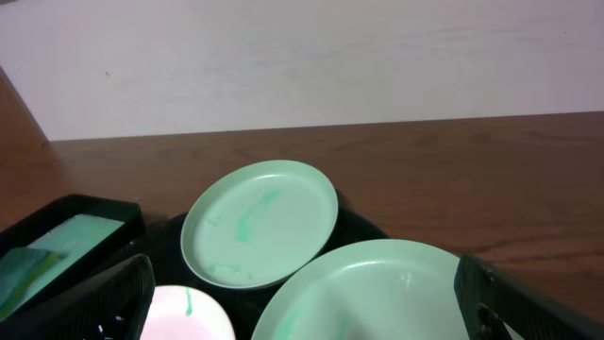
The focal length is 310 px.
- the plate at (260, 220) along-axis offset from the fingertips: 9.2 inches
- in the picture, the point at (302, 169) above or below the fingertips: above
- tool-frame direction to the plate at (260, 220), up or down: down
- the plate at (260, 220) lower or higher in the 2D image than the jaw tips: higher
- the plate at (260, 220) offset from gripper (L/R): left: 1.9 inches
